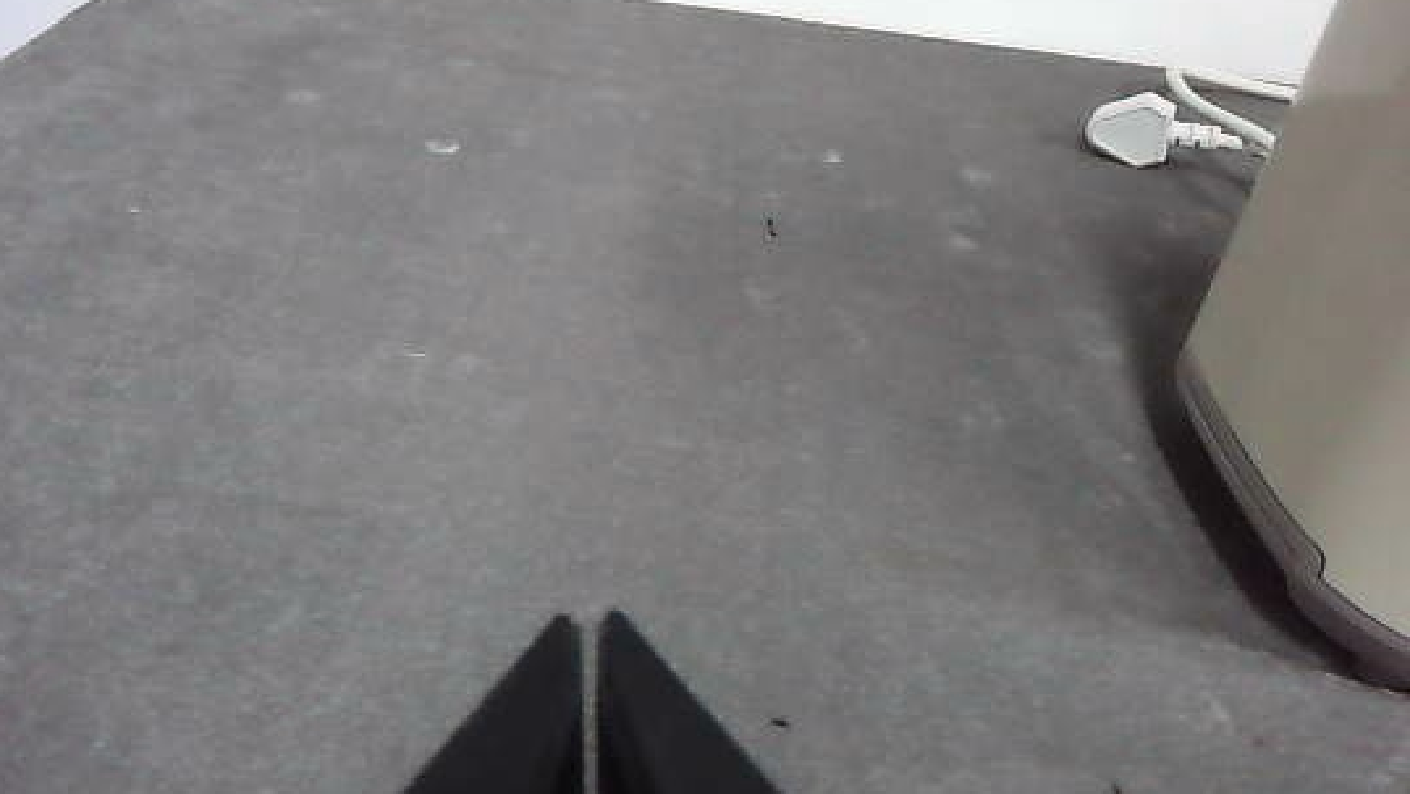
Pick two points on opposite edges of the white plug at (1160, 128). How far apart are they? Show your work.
True span ≈ 3.2 cm
Edges: (1153, 93), (1167, 159)
Span in pixels = √((1167 - 1153)² + (159 - 93)²) = 67 px
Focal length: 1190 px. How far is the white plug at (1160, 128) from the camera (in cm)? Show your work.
Depth = focal length × true span / span in pixels = 1190 × 3.2 / 67 = 56.8 cm
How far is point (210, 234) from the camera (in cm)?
43.2
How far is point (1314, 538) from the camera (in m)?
0.292
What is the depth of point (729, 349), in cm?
39.9
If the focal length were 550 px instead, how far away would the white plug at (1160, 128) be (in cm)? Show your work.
Depth = focal length × true span / span in pixels = 550 × 3.2 / 67 = 26.3 cm
